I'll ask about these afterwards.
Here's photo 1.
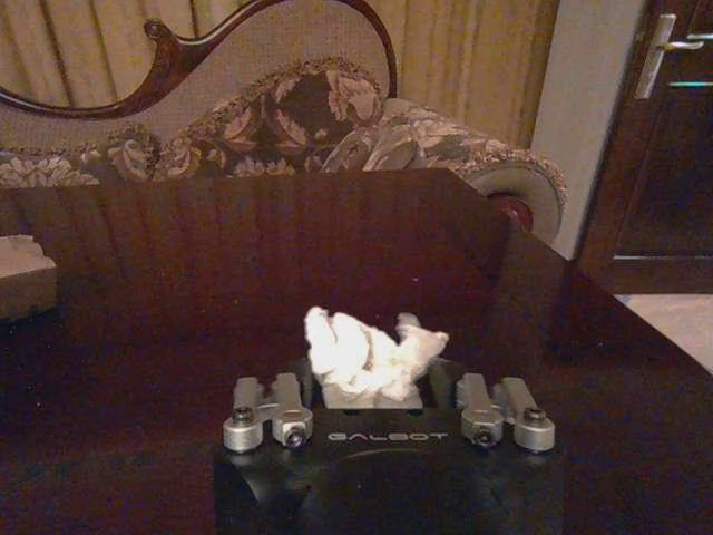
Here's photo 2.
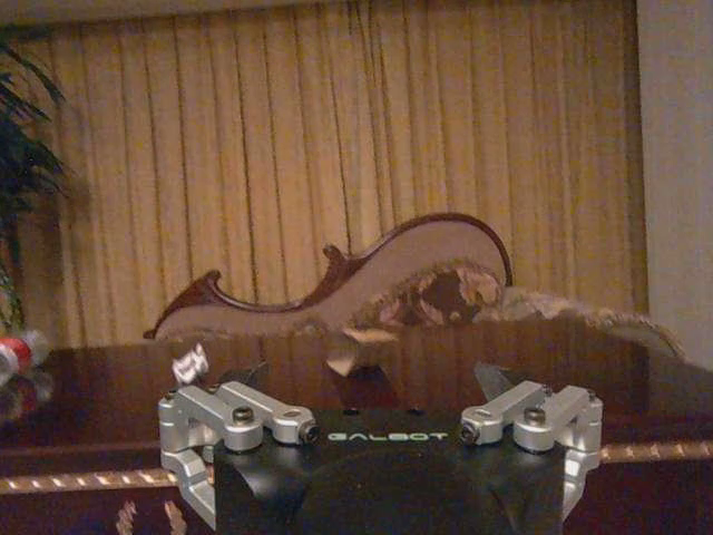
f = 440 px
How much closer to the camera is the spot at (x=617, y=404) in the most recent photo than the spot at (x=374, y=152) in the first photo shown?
23.4 in.
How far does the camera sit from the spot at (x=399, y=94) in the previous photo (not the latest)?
86.1 in.
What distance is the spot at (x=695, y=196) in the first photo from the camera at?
62.3 in.
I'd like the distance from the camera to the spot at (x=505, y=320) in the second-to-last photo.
10.8 in.
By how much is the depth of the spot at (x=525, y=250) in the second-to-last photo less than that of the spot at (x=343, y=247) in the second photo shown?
84.2 in.
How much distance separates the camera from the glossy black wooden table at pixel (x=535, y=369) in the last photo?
20.9 in.
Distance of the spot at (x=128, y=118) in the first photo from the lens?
57.8 in.
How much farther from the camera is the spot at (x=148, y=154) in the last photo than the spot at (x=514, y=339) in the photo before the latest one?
88.5 in.
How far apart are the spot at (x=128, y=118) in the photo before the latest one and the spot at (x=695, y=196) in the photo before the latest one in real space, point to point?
80.3 in.
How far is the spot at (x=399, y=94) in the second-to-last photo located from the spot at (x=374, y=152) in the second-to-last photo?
52.9 in.
